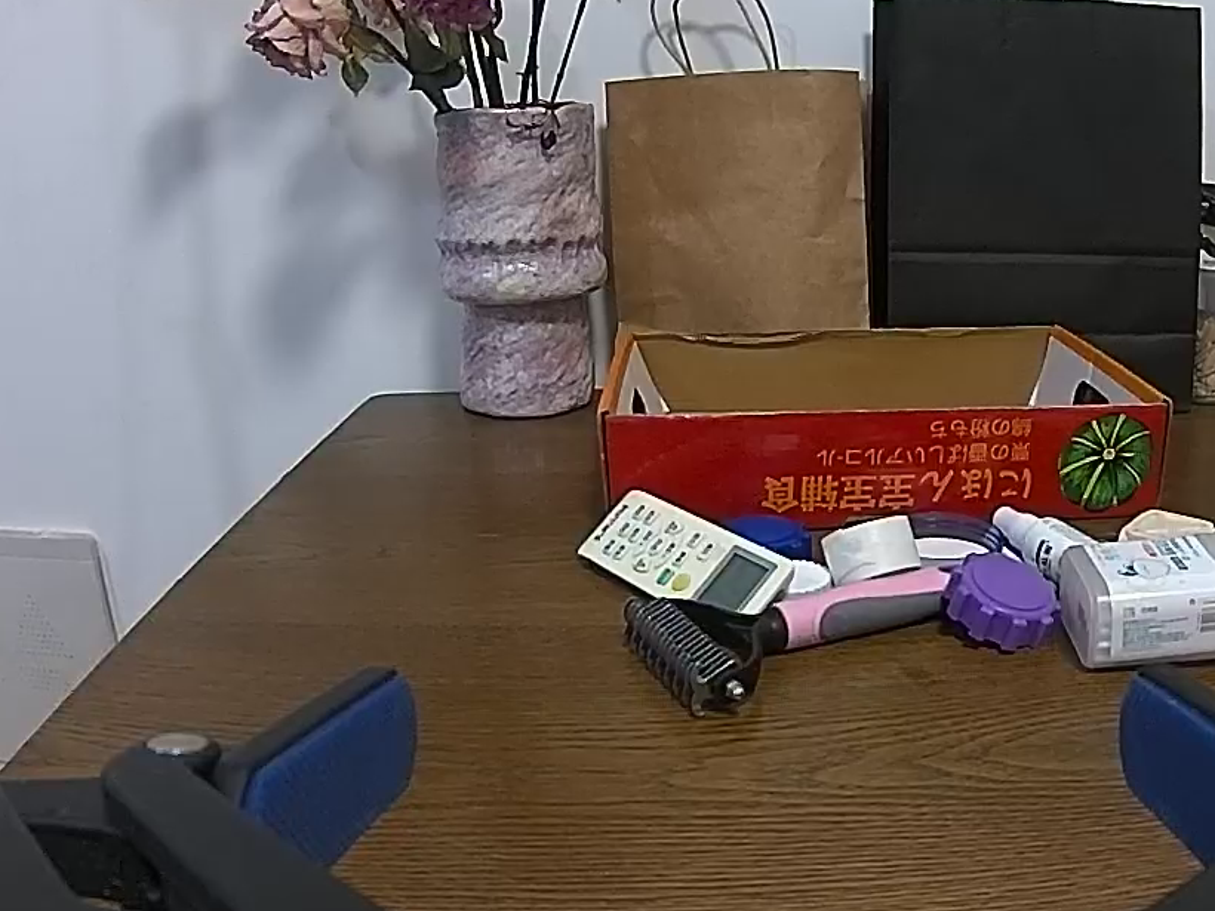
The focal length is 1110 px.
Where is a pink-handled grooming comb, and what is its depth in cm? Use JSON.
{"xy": [778, 622], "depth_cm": 48.2}
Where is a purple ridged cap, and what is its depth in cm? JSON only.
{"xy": [996, 600], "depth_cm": 48.5}
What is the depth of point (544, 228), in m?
0.811
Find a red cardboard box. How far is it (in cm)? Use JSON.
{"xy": [885, 437], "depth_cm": 61.5}
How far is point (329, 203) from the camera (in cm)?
92.3
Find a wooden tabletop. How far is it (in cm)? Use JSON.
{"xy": [511, 837], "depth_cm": 35.7}
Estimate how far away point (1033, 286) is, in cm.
84.3
